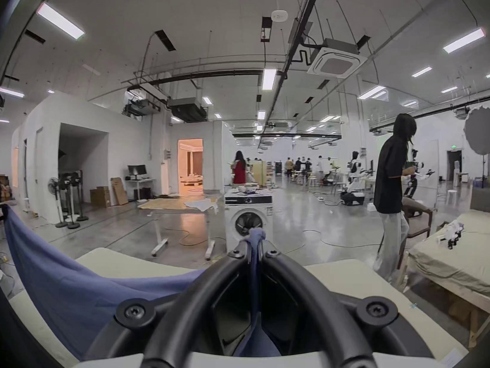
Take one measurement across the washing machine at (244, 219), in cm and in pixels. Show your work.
True size ≈ 59.2 cm
Edges: (224, 220), (272, 218)
Apparent size = √((272 - 224)² + (220 - 218)²) = 48 px
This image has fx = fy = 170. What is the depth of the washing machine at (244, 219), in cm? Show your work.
Distance = focal length × true size / apparent size = 170 × 59.2 / 48 = 209.7 cm
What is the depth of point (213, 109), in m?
8.939
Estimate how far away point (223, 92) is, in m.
8.564
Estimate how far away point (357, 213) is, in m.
3.691
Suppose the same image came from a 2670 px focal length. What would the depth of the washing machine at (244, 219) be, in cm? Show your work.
Distance = focal length × true size / apparent size = 2670 × 59.2 / 48 = 3293.0 cm
